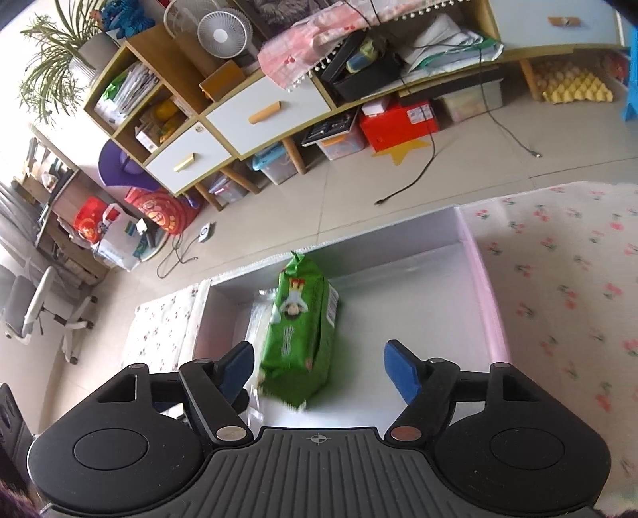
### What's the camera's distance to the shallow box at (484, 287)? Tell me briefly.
Depth: 163mm.

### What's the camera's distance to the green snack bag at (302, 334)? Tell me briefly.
Depth: 204mm.

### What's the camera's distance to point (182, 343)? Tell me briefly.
Depth: 352mm.

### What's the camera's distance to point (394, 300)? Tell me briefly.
Depth: 234mm.

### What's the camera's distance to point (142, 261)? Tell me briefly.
Depth: 1542mm.

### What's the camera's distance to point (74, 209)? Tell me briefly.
Depth: 1359mm.

